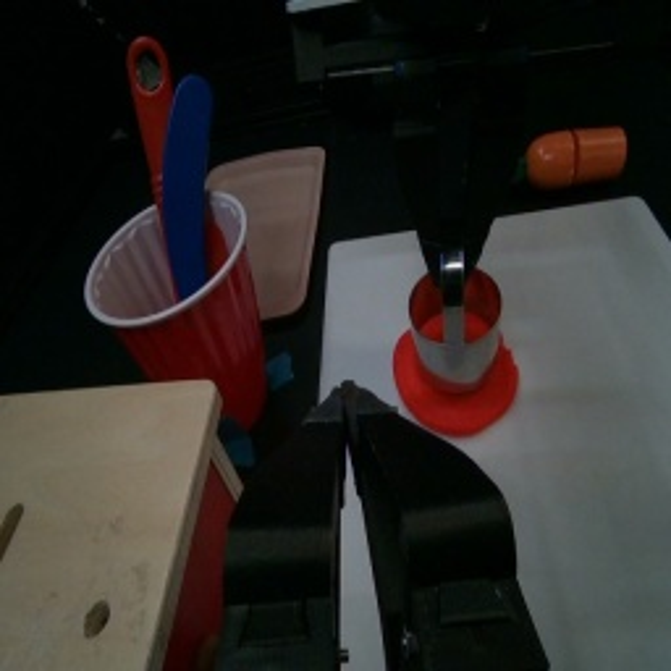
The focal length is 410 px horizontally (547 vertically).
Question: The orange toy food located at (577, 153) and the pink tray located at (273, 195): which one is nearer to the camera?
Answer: orange toy food

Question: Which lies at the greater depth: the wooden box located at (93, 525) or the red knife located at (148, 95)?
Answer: red knife

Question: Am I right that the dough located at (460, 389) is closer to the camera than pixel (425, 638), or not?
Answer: No

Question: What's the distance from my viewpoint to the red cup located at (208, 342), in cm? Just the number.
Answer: 23.2

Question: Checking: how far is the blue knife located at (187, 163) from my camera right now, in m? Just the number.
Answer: 0.258

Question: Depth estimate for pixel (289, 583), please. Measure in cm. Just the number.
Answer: 7.0

